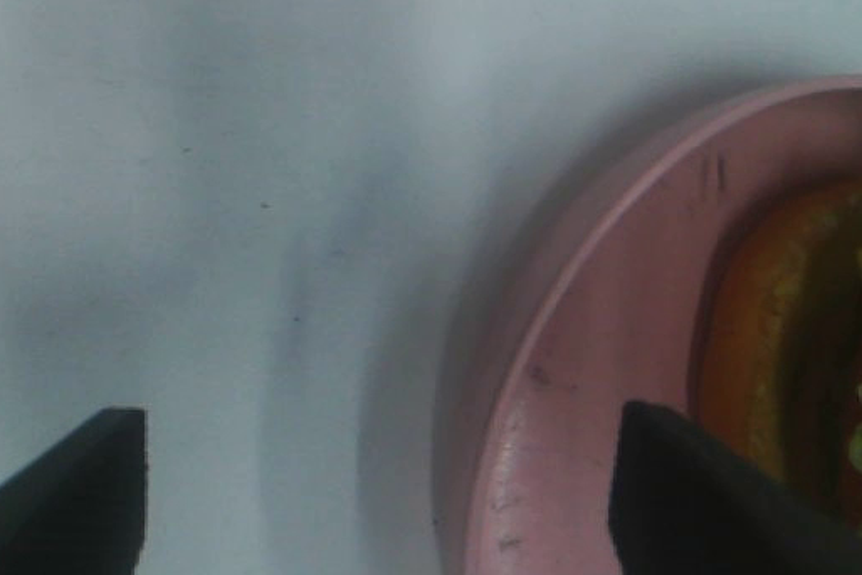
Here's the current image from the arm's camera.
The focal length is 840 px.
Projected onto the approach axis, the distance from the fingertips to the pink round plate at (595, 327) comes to 7 cm.
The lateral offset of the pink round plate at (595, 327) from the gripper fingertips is 5 cm to the right.
